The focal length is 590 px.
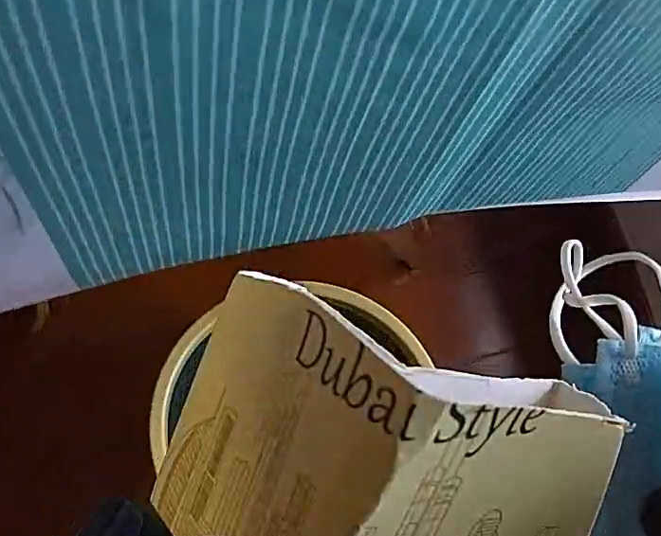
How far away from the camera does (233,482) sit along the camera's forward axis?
9.0 cm

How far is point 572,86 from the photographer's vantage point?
13.0 centimetres

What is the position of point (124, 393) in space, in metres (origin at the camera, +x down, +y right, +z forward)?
(0.147, -0.249, 0.652)

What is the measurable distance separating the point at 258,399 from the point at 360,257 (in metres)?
0.67

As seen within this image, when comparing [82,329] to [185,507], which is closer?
[185,507]

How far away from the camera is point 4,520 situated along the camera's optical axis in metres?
0.57

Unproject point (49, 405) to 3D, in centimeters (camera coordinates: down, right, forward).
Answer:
(15.9, -34.3, 62.7)

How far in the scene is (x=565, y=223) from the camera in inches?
33.24

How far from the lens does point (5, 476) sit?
0.58 meters

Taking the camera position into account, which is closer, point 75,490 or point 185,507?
point 185,507

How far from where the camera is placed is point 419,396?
0.07m

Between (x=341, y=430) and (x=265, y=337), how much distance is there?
0.02 metres

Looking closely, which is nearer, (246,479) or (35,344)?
(246,479)

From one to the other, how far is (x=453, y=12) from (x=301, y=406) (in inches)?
3.09

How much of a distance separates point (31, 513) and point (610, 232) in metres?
0.92

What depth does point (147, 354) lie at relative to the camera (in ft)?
2.21

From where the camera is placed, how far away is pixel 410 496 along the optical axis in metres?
0.08

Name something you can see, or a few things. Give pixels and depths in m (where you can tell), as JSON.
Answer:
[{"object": "dark wooden floor", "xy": [18, 448], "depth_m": 0.601}, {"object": "torn cream-and-black cardboard chocolate box", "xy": [378, 515], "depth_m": 0.075}, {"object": "cream-rimmed round waste bin", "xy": [174, 372]}]
